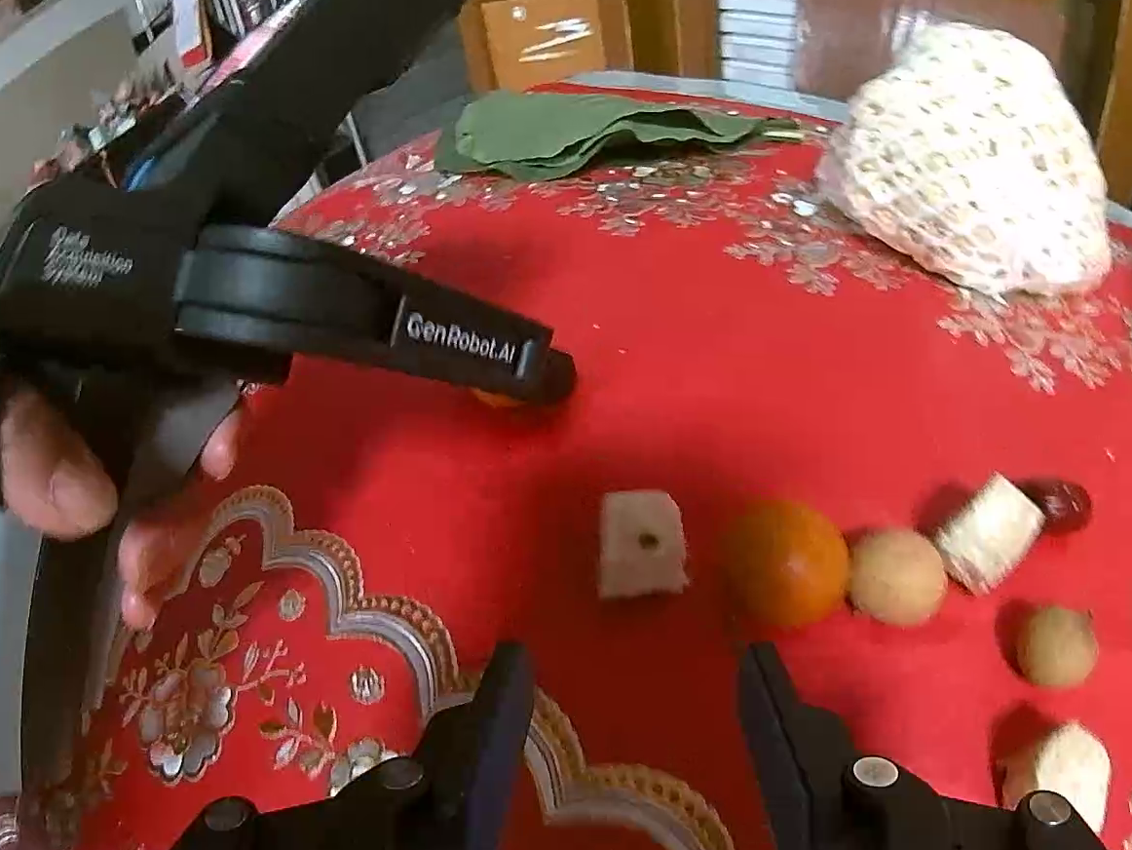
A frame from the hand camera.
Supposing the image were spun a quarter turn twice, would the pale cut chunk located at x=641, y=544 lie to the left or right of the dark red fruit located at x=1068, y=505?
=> right
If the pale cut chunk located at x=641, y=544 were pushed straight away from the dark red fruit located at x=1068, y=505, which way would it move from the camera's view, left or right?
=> left
